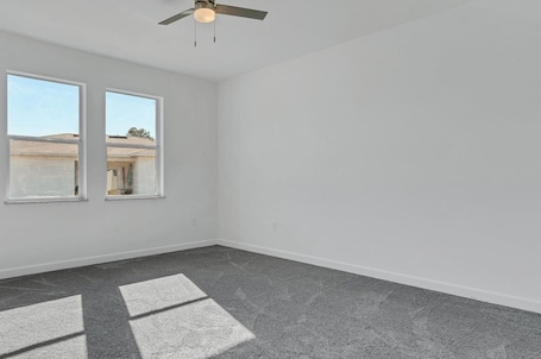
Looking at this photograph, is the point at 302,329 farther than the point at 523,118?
No

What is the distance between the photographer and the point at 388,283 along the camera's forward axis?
4045 mm

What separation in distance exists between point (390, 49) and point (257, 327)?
3.23 metres

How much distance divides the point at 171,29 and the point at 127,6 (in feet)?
1.95

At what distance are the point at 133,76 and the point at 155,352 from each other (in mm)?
3956

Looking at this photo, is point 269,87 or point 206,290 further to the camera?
point 269,87

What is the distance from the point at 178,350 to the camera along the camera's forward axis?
233cm

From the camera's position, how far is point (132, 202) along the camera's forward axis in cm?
503

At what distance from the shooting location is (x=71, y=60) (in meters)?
4.40

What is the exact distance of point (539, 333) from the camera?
2.84 meters

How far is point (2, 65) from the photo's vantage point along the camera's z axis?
3820 mm

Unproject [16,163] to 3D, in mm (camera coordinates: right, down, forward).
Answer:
(-2939, -185, 3968)

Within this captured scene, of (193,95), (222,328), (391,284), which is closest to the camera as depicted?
(222,328)

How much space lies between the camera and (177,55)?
4.76m

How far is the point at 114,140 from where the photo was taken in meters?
4.88

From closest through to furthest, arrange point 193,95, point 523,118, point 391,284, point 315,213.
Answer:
point 523,118, point 391,284, point 315,213, point 193,95

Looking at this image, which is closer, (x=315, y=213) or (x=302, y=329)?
(x=302, y=329)

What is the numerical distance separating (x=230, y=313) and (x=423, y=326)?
4.95ft

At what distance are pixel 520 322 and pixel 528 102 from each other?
71.6 inches

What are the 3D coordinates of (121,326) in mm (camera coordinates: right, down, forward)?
(-1138, 1122, 2678)

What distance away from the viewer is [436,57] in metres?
3.85

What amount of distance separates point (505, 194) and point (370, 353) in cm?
202

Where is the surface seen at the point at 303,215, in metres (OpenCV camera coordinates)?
(0.43, 0.49, 4.97)
